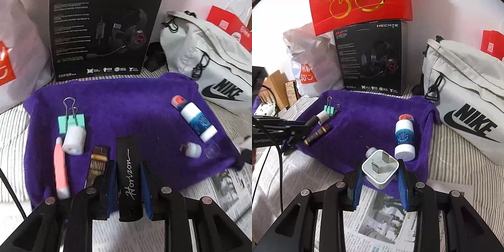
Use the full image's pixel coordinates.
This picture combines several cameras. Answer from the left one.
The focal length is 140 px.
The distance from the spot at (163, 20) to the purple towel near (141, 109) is 28 cm.
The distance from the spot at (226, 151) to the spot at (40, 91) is 36 cm.
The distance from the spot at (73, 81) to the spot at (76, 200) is 21 cm.
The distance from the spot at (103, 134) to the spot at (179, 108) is 16 cm.
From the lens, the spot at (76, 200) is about 7 cm away.
